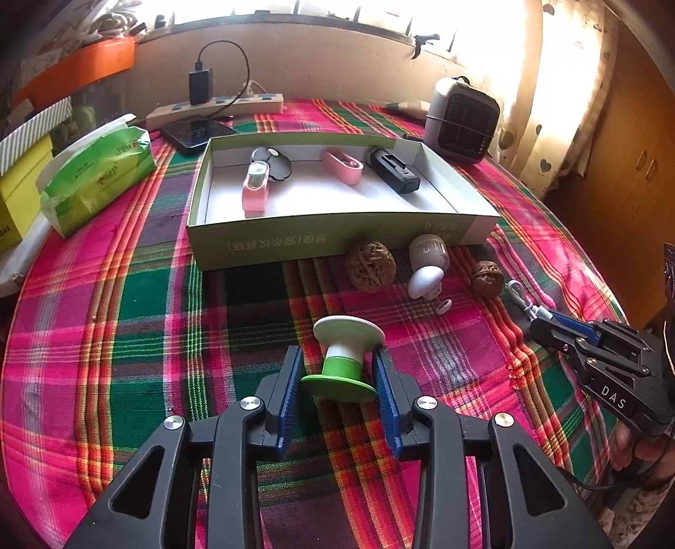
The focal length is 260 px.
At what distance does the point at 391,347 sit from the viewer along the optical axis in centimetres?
14.0

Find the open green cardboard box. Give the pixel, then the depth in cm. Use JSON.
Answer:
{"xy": [321, 241], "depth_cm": 15.5}

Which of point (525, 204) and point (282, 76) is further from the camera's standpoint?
point (282, 76)

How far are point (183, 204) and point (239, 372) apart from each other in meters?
0.16

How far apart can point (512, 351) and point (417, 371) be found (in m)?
0.08

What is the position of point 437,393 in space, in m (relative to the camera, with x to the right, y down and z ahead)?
(0.055, 0.058, 0.126)

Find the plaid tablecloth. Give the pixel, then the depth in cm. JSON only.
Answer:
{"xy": [127, 317], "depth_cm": 12.0}

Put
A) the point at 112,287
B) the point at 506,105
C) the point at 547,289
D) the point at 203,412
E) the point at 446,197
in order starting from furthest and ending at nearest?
1. the point at 506,105
2. the point at 446,197
3. the point at 547,289
4. the point at 112,287
5. the point at 203,412

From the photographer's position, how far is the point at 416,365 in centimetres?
13.5

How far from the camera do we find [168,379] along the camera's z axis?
106mm

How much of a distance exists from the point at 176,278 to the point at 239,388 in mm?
83

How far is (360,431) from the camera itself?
0.360 feet

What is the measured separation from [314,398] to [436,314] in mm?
94

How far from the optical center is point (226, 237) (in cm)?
13.1

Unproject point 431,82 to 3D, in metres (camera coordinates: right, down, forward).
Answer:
(0.256, -0.554, 0.506)

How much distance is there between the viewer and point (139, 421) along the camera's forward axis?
0.09 metres

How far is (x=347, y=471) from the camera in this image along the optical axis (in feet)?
0.32

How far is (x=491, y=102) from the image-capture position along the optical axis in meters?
0.27

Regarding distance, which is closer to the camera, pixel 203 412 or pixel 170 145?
pixel 203 412
